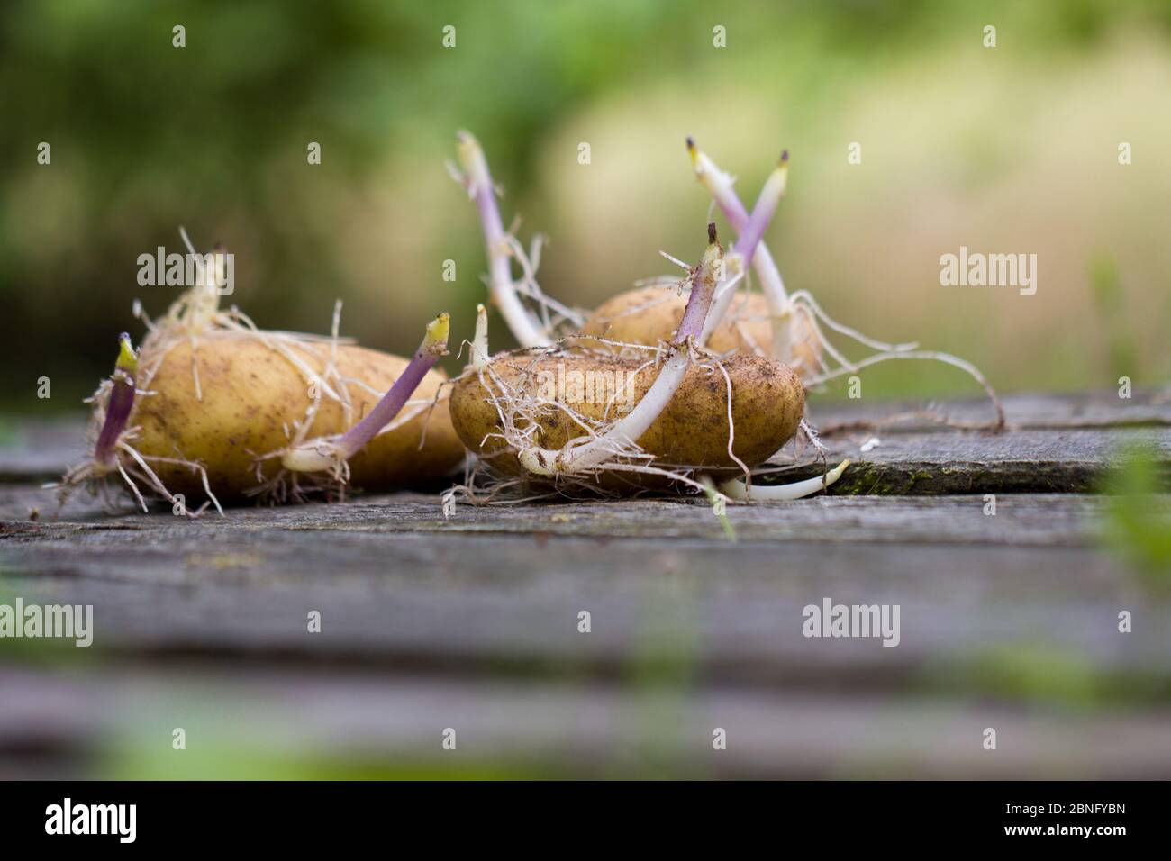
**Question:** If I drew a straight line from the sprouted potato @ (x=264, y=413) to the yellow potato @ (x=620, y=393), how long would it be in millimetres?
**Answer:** Best guess: 85mm.

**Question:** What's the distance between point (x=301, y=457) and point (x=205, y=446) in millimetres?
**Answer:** roughly 22mm

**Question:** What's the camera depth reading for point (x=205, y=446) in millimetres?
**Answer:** 386mm.

